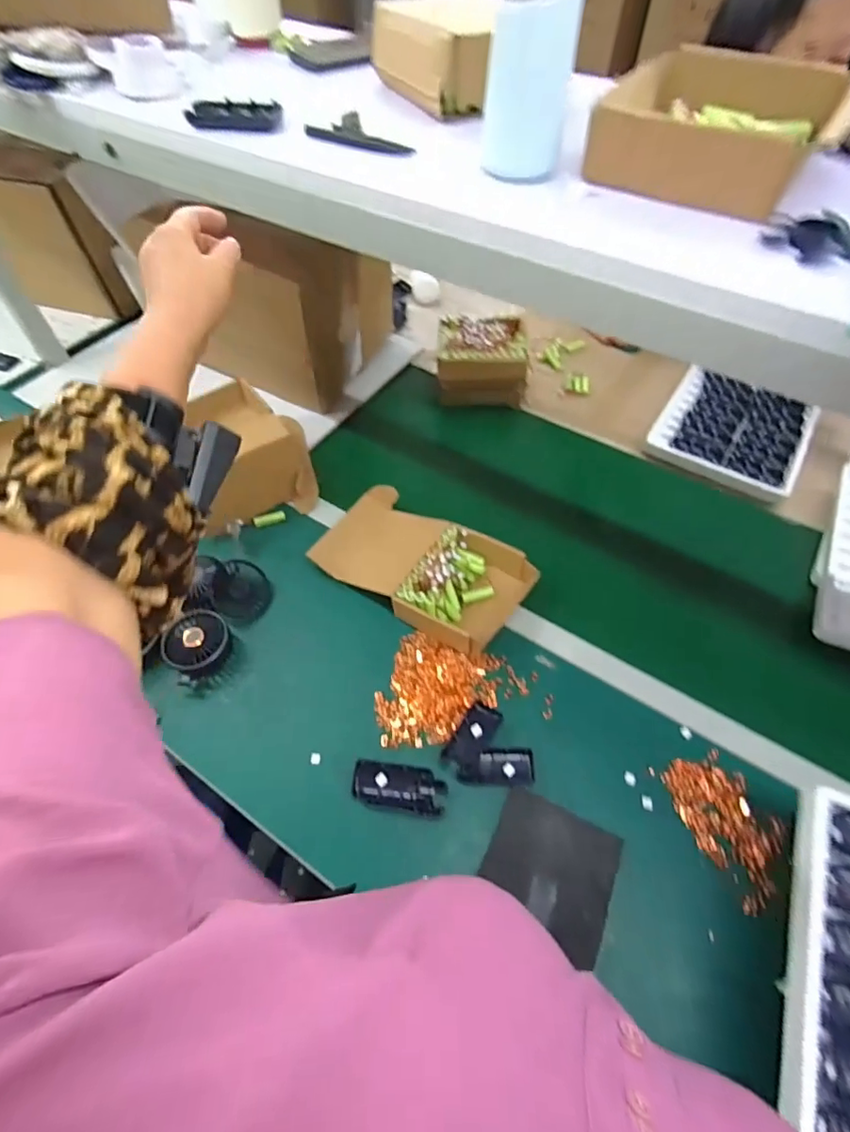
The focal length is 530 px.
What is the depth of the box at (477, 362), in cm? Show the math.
Edges: (484, 317), (484, 406)
Real size ≈ 17.1 cm
Size in pixels = 406 - 317 = 89 px
Distance from the camera = focal length × real size / size in pixels = 530 × 17.1 / 89 = 101.8 cm
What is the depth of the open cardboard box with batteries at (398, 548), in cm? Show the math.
Edges: (340, 519), (511, 616)
Real size ≈ 30.0 cm
Size in pixels = √((511 - 340)² + (616 - 519)²) = 197 px
Distance from the camera = focal length × real size / size in pixels = 530 × 30.0 / 197 = 80.7 cm
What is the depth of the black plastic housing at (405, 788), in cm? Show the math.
Edges: (352, 775), (446, 794)
Real size ≈ 11.6 cm
Size in pixels = √((446 - 352)² + (794 - 775)²) = 96 px
Distance from the camera = focal length × real size / size in pixels = 530 × 11.6 / 96 = 64.0 cm
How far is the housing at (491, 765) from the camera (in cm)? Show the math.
Edges: (457, 769), (534, 771)
Real size ≈ 9.8 cm
Size in pixels = √((534 - 457)² + (771 - 769)²) = 77 px
Distance from the camera = focal length × real size / size in pixels = 530 × 9.8 / 77 = 67.5 cm
